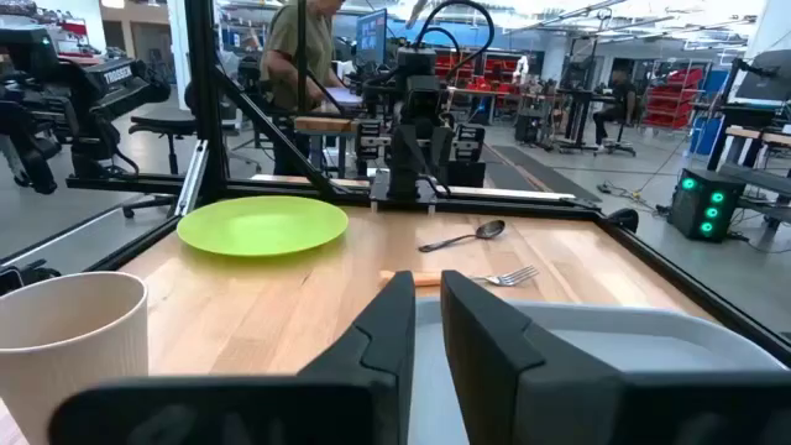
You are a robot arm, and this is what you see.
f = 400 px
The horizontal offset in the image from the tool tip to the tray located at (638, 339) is 24.0 cm to the right.
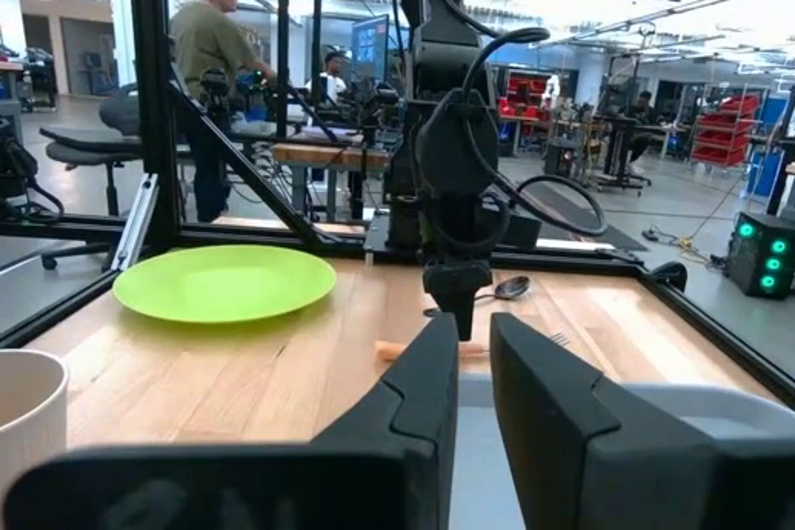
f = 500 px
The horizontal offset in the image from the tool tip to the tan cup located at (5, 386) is 22.4 cm to the left.
